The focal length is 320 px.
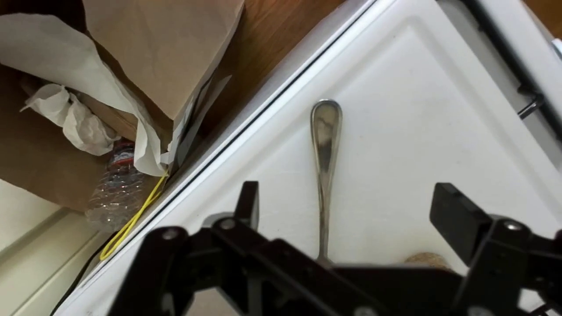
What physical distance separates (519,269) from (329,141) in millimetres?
157

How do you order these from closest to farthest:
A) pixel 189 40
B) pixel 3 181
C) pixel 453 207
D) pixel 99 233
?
pixel 453 207, pixel 189 40, pixel 3 181, pixel 99 233

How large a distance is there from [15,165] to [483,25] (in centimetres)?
56.1

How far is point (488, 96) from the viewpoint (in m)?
0.23

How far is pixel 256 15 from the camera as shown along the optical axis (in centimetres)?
106.0

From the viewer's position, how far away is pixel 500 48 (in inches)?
8.61

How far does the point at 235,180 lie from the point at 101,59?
23.5 centimetres

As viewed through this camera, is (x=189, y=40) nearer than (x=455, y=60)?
No

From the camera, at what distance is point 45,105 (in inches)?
15.43

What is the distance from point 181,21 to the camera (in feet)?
1.32

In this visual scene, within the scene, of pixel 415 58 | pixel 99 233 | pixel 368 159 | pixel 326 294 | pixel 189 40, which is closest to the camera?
pixel 326 294

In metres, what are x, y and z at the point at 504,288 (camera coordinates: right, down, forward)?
(0.054, 0.031, 0.078)

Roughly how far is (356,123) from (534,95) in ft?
0.41

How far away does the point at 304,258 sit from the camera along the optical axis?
90 millimetres

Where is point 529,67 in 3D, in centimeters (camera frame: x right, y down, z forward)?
(16.9, -6.3, 22.1)

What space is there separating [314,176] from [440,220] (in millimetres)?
112

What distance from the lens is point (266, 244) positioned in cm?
9.6

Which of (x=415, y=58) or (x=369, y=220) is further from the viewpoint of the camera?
(x=369, y=220)

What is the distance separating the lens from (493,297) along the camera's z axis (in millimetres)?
73

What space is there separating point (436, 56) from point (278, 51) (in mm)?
920

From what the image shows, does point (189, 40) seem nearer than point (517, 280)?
No

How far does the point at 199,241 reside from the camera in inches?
4.44

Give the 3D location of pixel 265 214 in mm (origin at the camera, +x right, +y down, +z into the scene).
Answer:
(-14, 45, 261)
